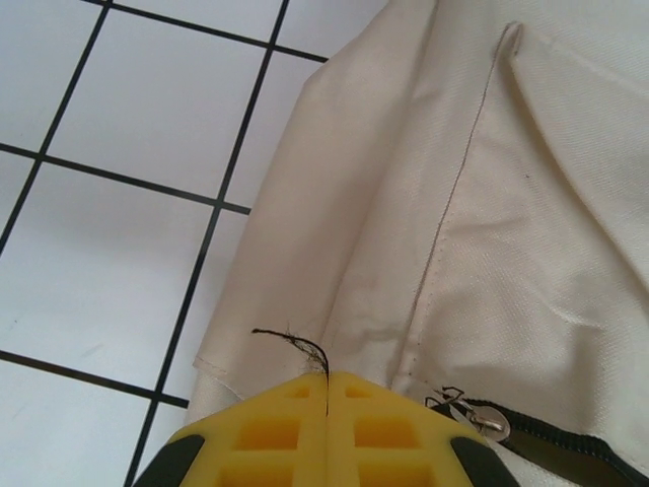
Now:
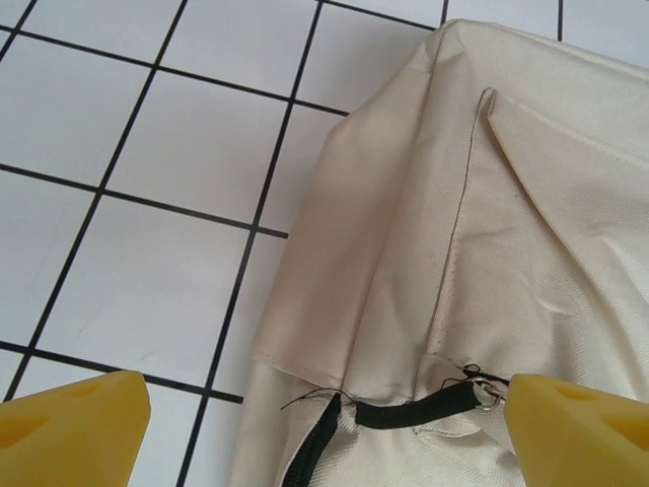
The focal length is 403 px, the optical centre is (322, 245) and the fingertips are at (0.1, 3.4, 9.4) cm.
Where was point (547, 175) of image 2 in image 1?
[585, 140]
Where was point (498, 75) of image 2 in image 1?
[529, 3]
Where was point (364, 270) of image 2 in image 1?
[332, 265]
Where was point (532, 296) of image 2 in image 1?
[545, 306]
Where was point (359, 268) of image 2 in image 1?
[326, 262]
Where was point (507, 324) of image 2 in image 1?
[505, 340]
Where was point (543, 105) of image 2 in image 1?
[590, 42]
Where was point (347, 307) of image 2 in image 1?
[310, 312]
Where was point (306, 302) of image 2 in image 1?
[262, 305]
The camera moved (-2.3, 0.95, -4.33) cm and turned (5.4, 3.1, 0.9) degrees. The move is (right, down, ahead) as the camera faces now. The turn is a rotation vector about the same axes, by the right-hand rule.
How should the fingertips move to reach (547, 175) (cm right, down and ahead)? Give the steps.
Same point in image 1: (585, 140)
Lens distortion: small
Corrected for the turn = (585, 140) rotated by (-5.4, -3.1, -0.9) degrees = (549, 179)
Parallax in y = 179 - 175 = 4 px, too small to triangulate
Depth ≈ 20.1 cm
Right of the camera = (x - centre x) × depth / focal length = (547 - 322) × 20.1 / 403 = 11.2 cm
Down from the camera = (y - centre y) × depth / focal length = (175 - 245) × 20.1 / 403 = -3.5 cm
Offset = (right, down, depth) - fingertips = (11.2, -3.5, 20.1) - (0.1, 3.4, 9.4) = (11.1, -6.9, 10.7) cm
Between the fingers? no
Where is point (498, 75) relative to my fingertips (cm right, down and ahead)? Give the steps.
Same point in image 1: (529, 3)
Lens distortion: small
Corrected for the turn = (529, 3) rotated by (-5.4, -3.1, -0.9) degrees = (490, 54)
Parallax in y = 54 - 75 = -21 px
Pixels from centre = 54 - 245 = -191 px
Depth = (focal length × move down - pixels from centre × move ahead) / parallax = (403 × 0.95 - (-191) × (-4.33)) / (-21) = (382.85 - 827.03) / (-21) = -444.18 / (-21) = 21.2 cm
Right of the camera = (x - centre x) × depth / focal length = (498 - 322) × 21.2 / 403 = 9.3 cm
Down from the camera = (y - centre y) × depth / focal length = (75 - 245) × 21.2 / 403 = -8.9 cm
Offset = (right, down, depth) - fingertips = (9.3, -8.9, 21.2) - (0.1, 3.4, 9.4) = (9.2, -12.3, 11.8) cm
Between the fingers? no
